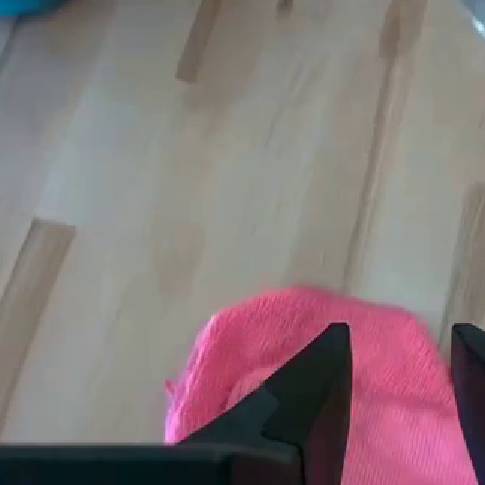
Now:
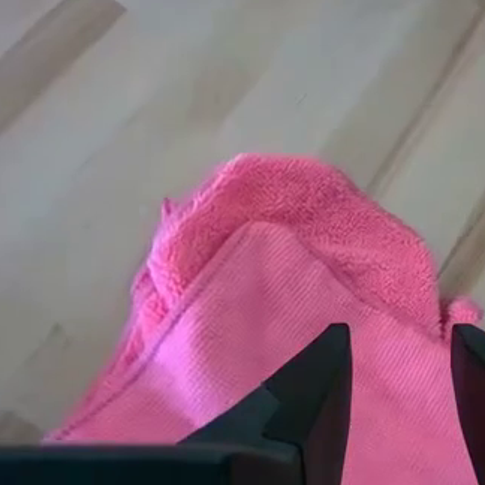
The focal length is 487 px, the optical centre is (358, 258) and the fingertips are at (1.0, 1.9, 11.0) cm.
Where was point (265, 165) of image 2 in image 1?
[238, 315]
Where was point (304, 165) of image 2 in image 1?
[273, 299]
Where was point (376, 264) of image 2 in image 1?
[373, 359]
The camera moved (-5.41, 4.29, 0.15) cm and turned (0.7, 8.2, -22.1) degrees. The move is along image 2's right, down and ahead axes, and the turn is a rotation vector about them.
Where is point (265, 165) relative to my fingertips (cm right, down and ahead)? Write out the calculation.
In image 1: (238, 315)
Lens distortion: small
With the camera's turn undone = (238, 315) rotated by (-0.7, -8.2, 22.1) degrees = (148, 258)
Parallax in x = 148 − 265 = -117 px
Pixels from centre = 148 − 358 = -210 px
Depth = (focal length × move right − pixels from centre × move ahead) / parallax = (487 × (-5.41) − (-210) × 0.15) / (-117) = (-2634.67 − (-31.5)) / (-117) = -2603.17 / (-117) = 22.2 cm
Right of the camera = (x − centre x) × depth / focal length = (265 − 358) × 22.2 / 487 = -4.2 cm
Down from the camera = (y − centre y) × depth / focal length = (165 − 258) × 22.2 / 487 = -4.2 cm
From the fingertips = (right, down, depth) − fingertips = (-4.2, -4.2, 22.2) − (1.0, 1.9, 11.0) = (-5.2, -6.1, 11.2) cm
Would the fingertips close on that exact spot? no
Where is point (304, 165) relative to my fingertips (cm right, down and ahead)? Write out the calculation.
In image 1: (273, 299)
Lens distortion: small
With the camera's turn undone = (273, 299) rotated by (-0.7, -8.2, 22.1) degrees = (190, 257)
Parallax in x = 190 − 304 = -114 px
Pixels from centre = 190 − 358 = -168 px
Depth = (focal length × move right − pixels from centre × move ahead) / parallax = (487 × (-5.41) − (-168) × 0.15) / (-114) = (-2634.67 − (-25.2)) / (-114) = -2609.47 / (-114) = 22.9 cm
Right of the camera = (x − centre x) × depth / focal length = (304 − 358) × 22.9 / 487 = -2.5 cm
Down from the camera = (y − centre y) × depth / focal length = (165 − 258) × 22.9 / 487 = -4.4 cm
From the fingertips = (right, down, depth) − fingertips = (-2.5, -4.4, 22.9) − (1.0, 1.9, 11.0) = (-3.5, -6.3, 11.9) cm
Would the fingertips close on that exact spot? no
